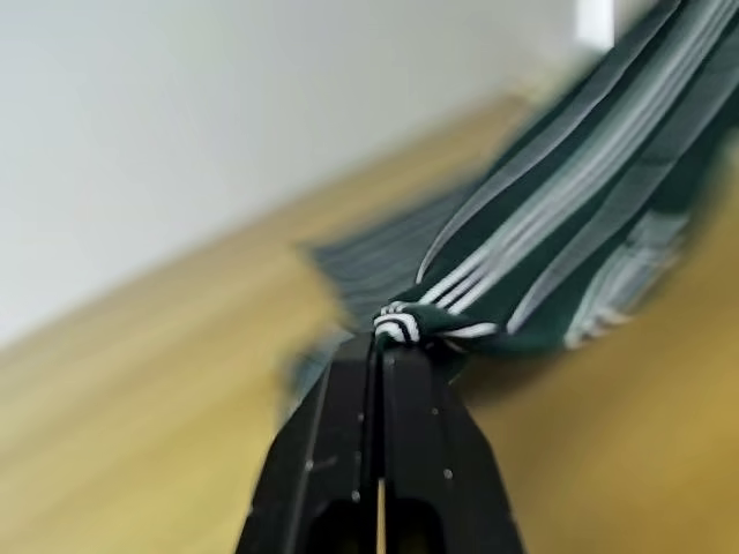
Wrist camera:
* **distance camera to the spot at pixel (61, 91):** 360 mm.
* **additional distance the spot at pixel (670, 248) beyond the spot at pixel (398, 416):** 165 mm.
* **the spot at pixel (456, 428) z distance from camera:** 62 mm.
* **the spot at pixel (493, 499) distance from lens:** 53 mm.
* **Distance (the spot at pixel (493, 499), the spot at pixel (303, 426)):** 33 mm.
